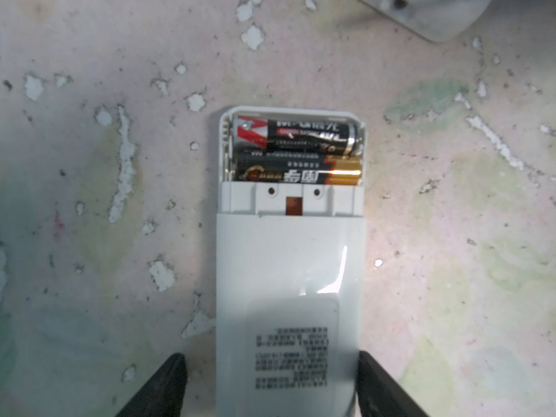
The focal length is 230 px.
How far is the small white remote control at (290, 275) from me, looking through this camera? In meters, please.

roughly 0.079 m

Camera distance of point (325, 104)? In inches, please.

roughly 3.7 in

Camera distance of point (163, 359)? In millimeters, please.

roughly 90 mm

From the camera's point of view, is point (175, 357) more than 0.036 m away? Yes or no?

yes

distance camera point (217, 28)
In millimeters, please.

roughly 90 mm

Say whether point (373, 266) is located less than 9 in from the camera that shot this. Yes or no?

yes

